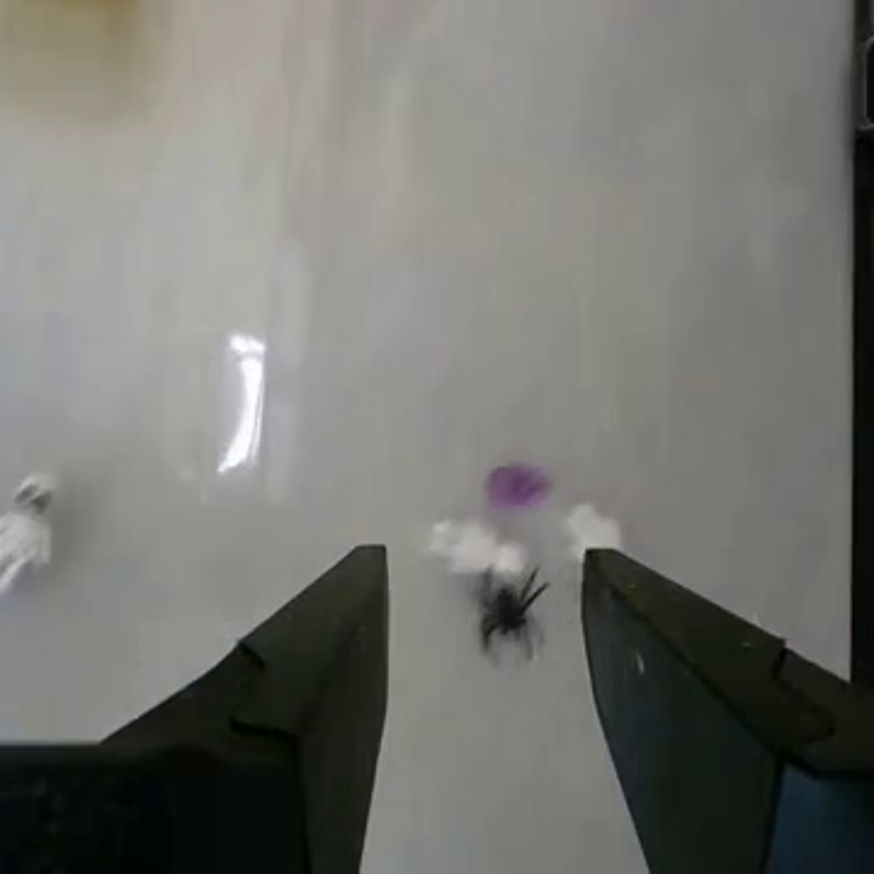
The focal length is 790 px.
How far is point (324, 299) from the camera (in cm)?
26.8
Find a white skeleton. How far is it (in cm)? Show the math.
Pixel: (18, 537)
Endpoints: (10, 586), (22, 482)
Size in pixels = √((22 - 10)² + (586 - 482)²) = 105 px
True size ≈ 3.0 cm
Depth = focal length × true size / size in pixels = 790 × 3.0 / 105 = 22.6 cm
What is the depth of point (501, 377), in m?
0.29
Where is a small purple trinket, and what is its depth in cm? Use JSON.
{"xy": [515, 481], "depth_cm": 29.0}
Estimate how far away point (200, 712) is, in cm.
6.3
